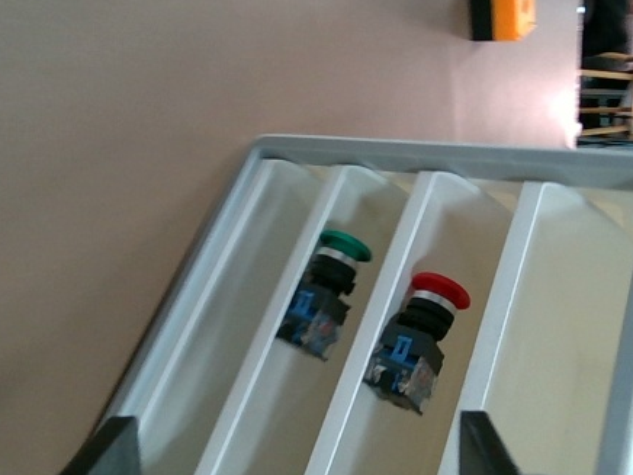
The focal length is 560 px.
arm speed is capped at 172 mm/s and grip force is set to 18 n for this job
Query: Quick one: depth of the button at column 417, row 339? Roughly is fine.
Result: 32 cm.
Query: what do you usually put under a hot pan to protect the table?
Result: a trivet
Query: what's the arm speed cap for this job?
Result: the arm speed is capped at 172 mm/s.
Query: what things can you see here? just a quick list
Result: divided tray, green button, red button, orange and black object, table, gripper fingers
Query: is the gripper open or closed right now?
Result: it's open
Query: How far apart, point to point, are point column 272, row 331 and point column 356, row 208? Roughly is fine.
Result: 10 cm.
Query: Distance from point column 402, row 246 to the button at column 417, row 339? Roughly is fine.
Result: 5 cm.
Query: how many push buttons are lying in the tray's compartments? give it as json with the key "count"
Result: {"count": 2}
